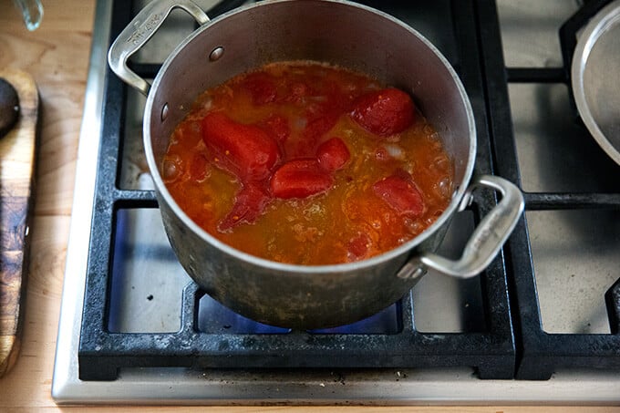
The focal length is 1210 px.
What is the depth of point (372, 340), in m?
0.860
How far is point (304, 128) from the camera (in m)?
0.904
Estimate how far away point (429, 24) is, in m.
1.027
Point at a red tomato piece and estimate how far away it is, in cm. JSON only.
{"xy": [240, 147], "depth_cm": 87.1}
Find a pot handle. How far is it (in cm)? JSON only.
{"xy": [479, 237], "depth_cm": 76.2}
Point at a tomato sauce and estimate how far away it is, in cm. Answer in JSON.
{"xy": [308, 165], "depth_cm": 87.6}
